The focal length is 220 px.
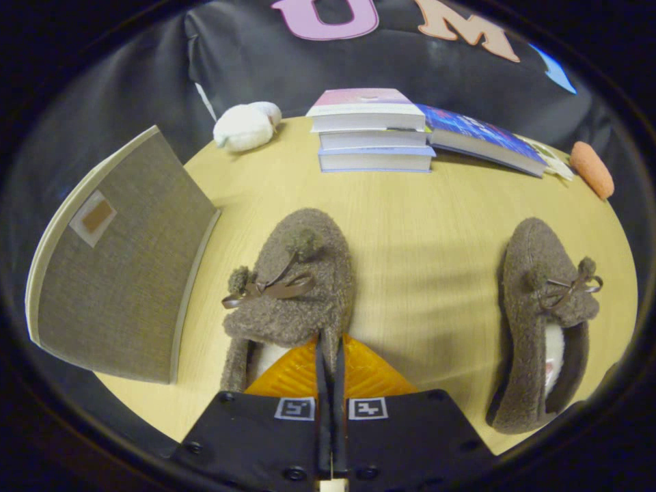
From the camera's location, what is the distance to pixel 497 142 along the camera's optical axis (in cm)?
25.1

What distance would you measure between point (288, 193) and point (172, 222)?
0.159 m

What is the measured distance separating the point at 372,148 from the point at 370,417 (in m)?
0.323

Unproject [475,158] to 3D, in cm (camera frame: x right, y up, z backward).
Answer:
(27.1, 18.9, -31.9)

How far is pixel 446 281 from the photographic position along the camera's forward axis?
0.184 m

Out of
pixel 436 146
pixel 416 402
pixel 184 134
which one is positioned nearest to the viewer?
pixel 416 402

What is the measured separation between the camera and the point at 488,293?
0.165m

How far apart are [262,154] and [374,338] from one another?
0.415m

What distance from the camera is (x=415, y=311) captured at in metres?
0.171

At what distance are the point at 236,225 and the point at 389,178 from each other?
0.221 meters

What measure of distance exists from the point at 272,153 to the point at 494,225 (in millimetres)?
397

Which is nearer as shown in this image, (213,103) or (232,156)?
(232,156)

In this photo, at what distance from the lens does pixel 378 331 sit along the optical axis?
165 millimetres

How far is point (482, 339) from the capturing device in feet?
0.456

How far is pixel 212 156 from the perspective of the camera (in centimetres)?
45.3

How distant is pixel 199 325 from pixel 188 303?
37 mm

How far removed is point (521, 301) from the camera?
0.116 m

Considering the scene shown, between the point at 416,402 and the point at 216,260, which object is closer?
the point at 416,402

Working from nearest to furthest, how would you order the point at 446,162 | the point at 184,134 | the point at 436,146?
the point at 436,146 → the point at 446,162 → the point at 184,134

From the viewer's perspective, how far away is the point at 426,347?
14.7 centimetres

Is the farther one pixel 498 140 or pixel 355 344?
pixel 498 140

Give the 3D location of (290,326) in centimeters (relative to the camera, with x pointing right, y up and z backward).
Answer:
(-2.3, -5.5, -12.6)

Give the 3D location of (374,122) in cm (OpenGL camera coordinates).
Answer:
(6.1, 19.0, -25.3)
